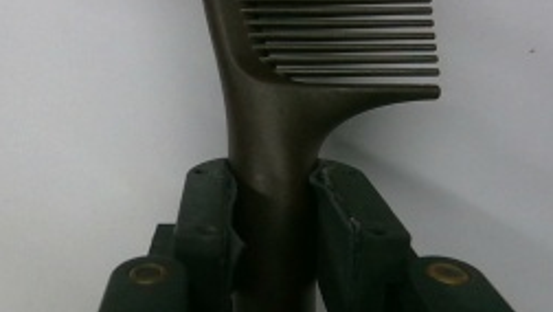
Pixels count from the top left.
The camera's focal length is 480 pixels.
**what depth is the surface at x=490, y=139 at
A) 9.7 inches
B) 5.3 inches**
B

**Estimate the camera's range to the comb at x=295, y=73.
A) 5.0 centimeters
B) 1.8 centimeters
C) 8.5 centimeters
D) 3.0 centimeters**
C

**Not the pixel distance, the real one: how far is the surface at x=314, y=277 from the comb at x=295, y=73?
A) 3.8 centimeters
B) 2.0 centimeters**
A

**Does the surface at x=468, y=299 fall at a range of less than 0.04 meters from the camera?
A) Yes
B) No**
B

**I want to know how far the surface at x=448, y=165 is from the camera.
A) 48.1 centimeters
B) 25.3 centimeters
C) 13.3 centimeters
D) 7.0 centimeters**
C

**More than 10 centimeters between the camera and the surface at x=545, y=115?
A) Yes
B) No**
A

